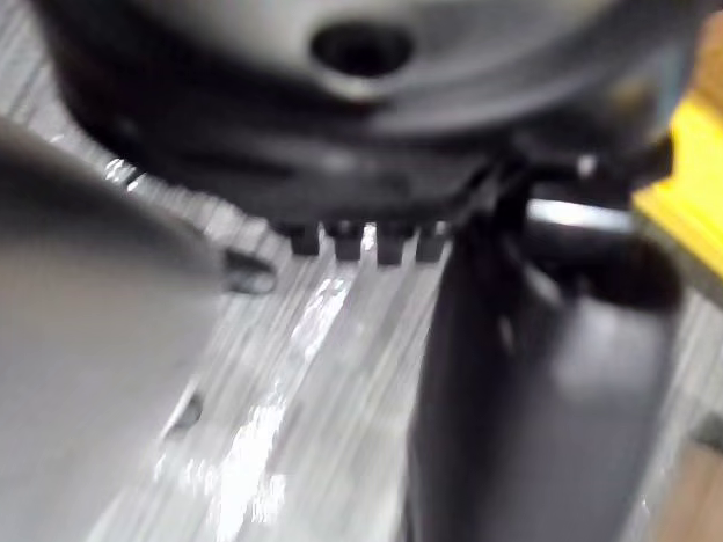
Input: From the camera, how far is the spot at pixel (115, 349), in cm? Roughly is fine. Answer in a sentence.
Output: I'd estimate 10 cm.
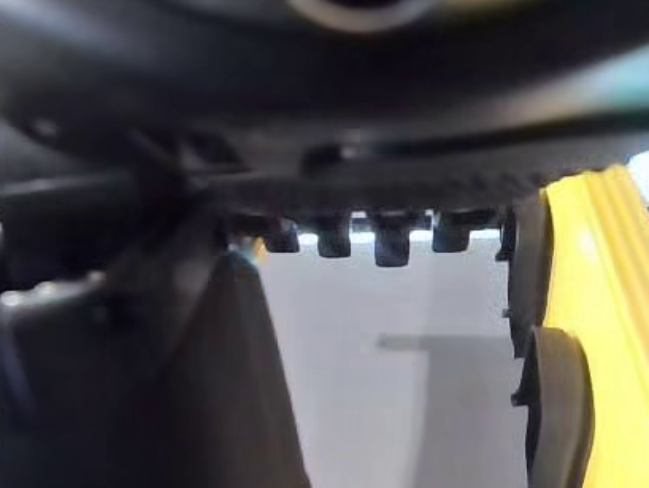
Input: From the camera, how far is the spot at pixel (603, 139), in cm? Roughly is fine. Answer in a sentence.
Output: I'd estimate 6 cm.
